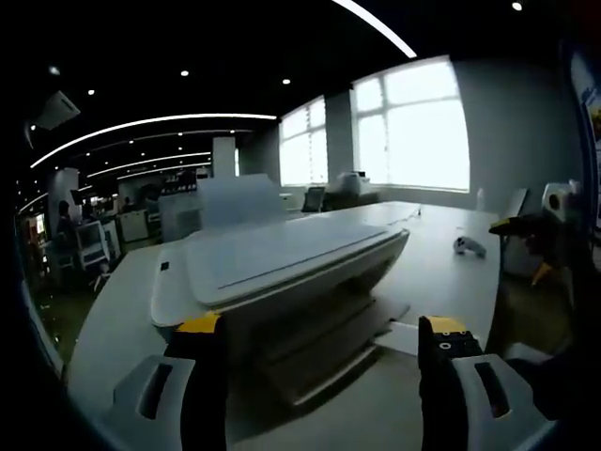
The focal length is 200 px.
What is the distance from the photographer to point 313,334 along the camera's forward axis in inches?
10.65

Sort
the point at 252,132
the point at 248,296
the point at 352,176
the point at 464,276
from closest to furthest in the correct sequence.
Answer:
the point at 248,296 < the point at 464,276 < the point at 352,176 < the point at 252,132

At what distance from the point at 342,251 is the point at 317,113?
3982mm

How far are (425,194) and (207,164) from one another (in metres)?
5.884

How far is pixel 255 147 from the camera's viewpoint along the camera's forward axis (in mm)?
5865

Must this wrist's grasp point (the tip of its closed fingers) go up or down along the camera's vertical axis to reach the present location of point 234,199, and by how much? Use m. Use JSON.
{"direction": "up", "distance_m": 0.120}

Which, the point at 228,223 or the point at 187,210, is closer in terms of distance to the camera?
the point at 228,223

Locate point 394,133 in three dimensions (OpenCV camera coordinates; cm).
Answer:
(107.5, -127.4, 235.4)

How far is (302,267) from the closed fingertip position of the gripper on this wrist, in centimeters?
9.0

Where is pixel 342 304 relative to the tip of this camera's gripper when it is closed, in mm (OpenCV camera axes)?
(51, 92, 223)

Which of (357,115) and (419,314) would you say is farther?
(357,115)

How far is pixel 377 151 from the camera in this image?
2.661 metres

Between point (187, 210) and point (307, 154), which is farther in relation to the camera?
point (307, 154)

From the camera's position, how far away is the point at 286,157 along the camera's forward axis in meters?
4.717

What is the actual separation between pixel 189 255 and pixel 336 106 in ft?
11.496

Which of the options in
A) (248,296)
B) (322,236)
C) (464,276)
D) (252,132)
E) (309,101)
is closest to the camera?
(248,296)

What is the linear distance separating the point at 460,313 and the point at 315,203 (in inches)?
104.88

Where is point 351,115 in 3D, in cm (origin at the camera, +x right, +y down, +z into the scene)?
(57.2, -179.9, 280.1)

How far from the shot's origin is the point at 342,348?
239 millimetres

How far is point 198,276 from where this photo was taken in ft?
0.620

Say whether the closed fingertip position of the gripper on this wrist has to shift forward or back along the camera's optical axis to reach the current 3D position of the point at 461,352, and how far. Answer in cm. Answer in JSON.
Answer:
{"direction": "back", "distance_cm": 7.5}

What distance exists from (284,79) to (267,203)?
9.604ft

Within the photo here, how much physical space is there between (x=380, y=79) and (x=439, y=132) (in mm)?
1242

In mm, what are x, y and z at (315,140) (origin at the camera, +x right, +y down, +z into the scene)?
(1, -1737, 3725)

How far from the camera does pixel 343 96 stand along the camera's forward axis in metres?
2.808

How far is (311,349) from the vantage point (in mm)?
240

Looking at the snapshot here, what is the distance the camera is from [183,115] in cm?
299.5
